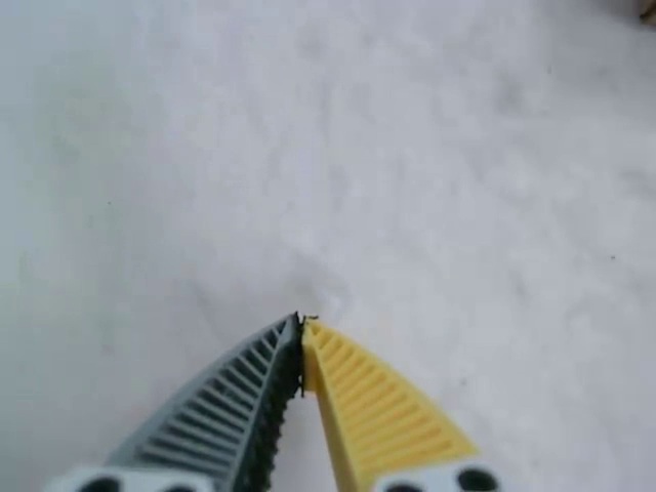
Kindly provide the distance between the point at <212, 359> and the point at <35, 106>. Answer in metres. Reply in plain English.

The 3D distance between the point at <212, 359> and the point at <35, 106> comes to 0.109m.

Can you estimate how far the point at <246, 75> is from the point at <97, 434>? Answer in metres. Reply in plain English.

distance from the point at <97, 434> to the point at <246, 75> is roughly 0.127m

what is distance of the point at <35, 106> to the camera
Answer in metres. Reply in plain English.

The estimated depth of the point at <35, 106> from the camera is 0.163m.

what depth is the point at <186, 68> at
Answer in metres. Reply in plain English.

As far as I can tell, the point at <186, 68> is 0.161m from the camera.

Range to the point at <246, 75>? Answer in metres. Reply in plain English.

The point at <246, 75> is at a depth of 0.159m.

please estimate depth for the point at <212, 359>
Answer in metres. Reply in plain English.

The distance from the camera to the point at <212, 359> is 0.146m.

